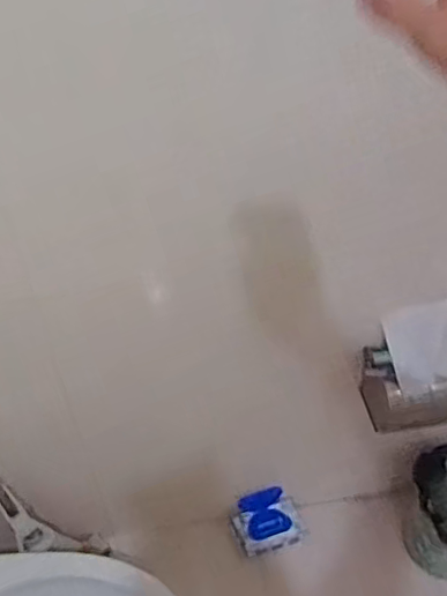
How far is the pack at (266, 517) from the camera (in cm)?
151.4
